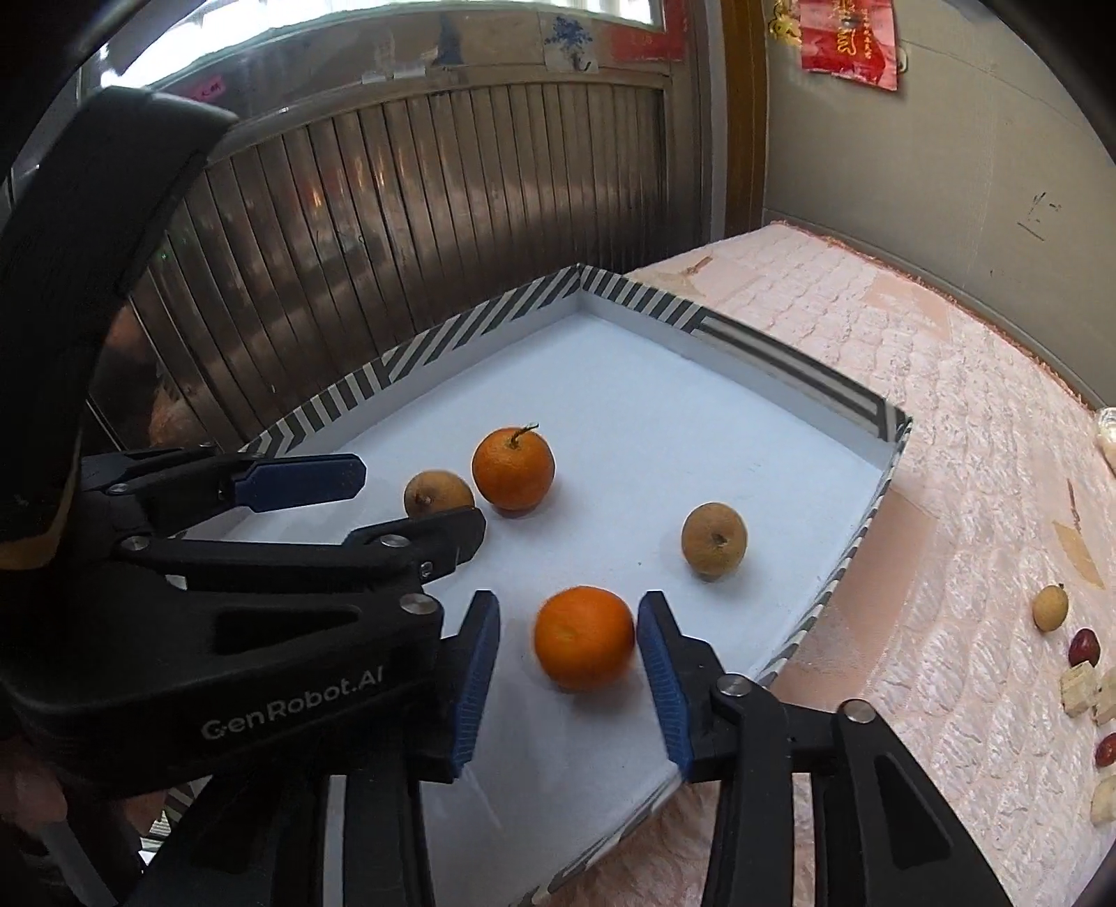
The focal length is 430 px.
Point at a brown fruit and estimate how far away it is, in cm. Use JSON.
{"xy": [437, 494], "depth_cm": 15.6}
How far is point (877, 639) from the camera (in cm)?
12.3
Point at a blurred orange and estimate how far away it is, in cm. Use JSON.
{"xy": [584, 647], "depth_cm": 11.1}
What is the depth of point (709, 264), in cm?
34.3
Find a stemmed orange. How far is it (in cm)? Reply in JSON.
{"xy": [513, 469], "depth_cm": 15.6}
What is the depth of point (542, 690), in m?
0.129
